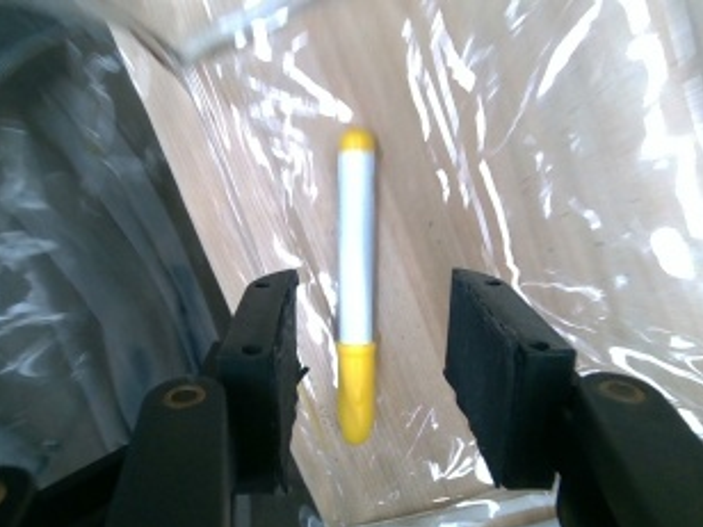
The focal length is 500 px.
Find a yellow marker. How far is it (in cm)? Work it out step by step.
Location: (354, 165)
Endpoints: (357, 131), (357, 443)
Size in pixels = 443 − 131 = 312 px
Physical size ≈ 13.8 cm
Distance from the camera = focal length × physical size / size in pixels = 500 × 13.8 / 312 = 22.1 cm
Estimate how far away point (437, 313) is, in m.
0.219
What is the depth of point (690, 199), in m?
0.200
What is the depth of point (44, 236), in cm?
25.8
